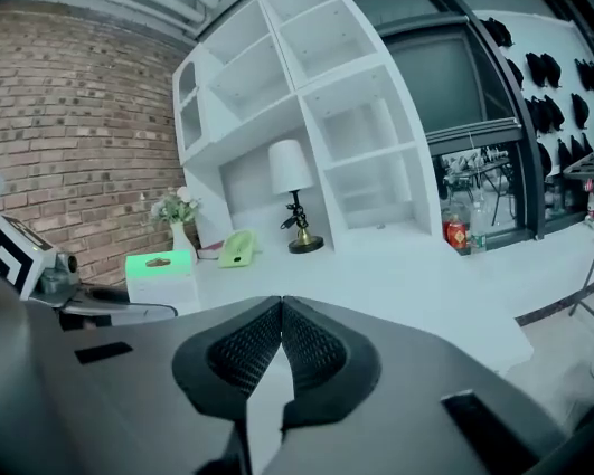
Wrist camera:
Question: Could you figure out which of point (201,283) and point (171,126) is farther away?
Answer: Point (171,126).

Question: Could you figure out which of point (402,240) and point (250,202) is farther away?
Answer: Point (250,202).

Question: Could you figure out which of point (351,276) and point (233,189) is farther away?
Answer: Point (233,189).

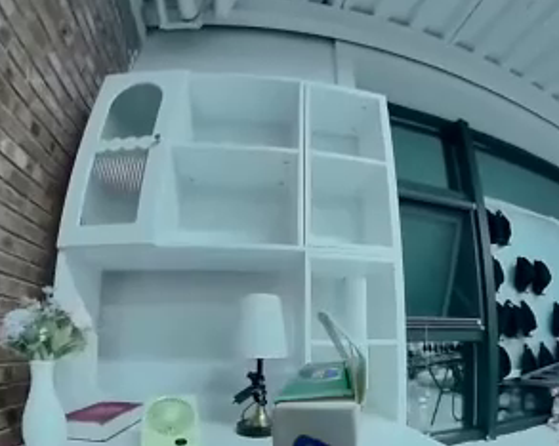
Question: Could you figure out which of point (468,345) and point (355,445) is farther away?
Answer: Point (468,345).

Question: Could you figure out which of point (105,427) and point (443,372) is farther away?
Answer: Point (443,372).

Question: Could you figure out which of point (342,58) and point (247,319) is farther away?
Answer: Point (342,58).

